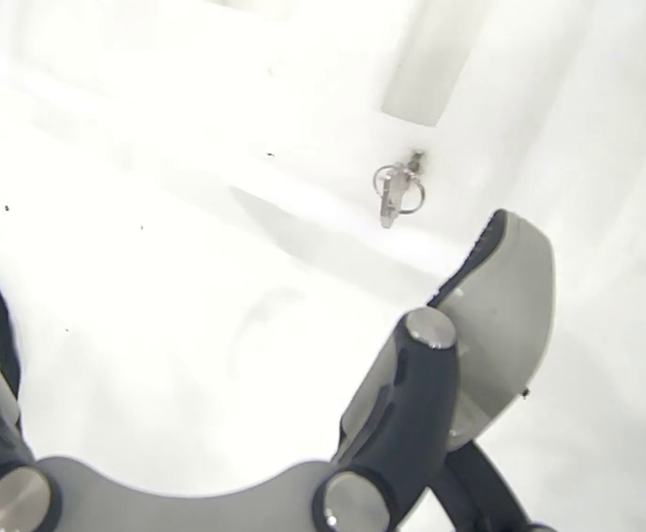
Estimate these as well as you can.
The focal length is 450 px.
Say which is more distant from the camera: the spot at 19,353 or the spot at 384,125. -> Farther: the spot at 19,353
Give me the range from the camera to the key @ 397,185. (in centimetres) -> I'd estimate 18.6 cm.
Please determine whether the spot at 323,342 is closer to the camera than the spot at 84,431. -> yes
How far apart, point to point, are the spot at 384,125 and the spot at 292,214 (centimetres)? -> The distance is about 7.8 cm.
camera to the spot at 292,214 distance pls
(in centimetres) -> Looks like 24.4 cm.
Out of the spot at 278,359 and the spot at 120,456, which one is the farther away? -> The spot at 120,456 is farther.
